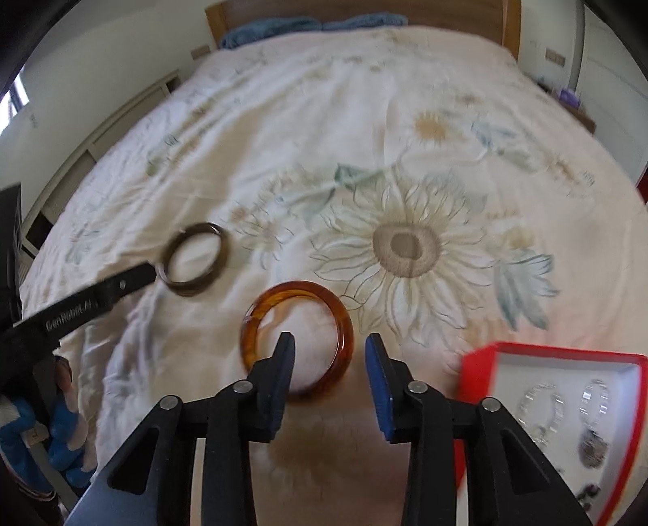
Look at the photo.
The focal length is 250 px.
Checking: how far is the red tray from my camera right now? Round it. Answer in a sentence. The distance between the lens and the red tray is 10cm.
Please estimate how far the surface at (352, 470) lies from the surface at (369, 467). Round it. Answer in a sentence. distance from the surface at (352, 470) to the surface at (369, 467) is roughly 1cm
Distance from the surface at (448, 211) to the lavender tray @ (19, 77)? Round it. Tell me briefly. This photo doesn't show any lavender tray.
